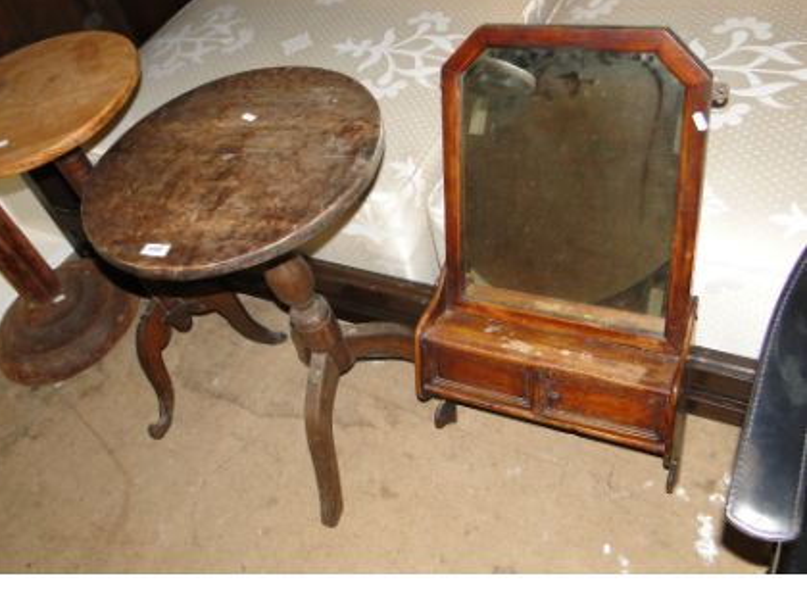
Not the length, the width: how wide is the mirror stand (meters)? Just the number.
0.34
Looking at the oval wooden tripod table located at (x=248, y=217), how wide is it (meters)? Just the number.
0.40
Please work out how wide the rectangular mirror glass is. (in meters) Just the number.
0.29
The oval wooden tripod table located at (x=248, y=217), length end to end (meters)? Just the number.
0.65
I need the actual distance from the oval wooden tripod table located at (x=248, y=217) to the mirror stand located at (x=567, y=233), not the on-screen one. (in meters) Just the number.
0.45
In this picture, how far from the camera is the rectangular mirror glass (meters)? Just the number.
1.23
